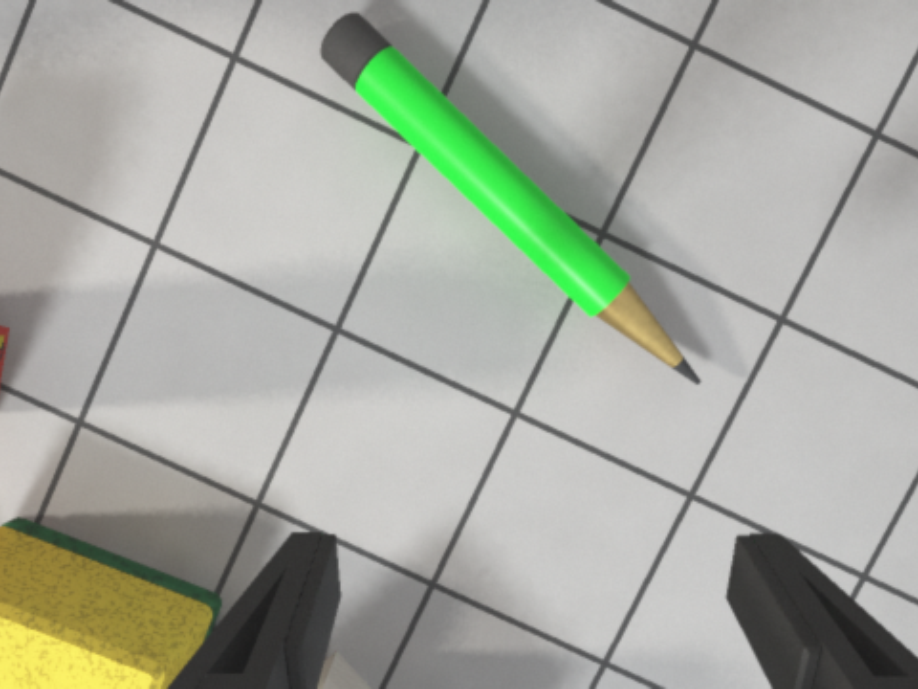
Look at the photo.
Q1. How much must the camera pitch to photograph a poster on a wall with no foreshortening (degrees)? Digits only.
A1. 85

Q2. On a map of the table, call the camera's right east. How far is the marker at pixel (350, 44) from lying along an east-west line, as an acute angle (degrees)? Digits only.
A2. 43

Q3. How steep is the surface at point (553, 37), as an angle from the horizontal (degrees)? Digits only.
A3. 0

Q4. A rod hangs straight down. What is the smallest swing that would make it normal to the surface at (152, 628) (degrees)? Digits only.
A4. 90

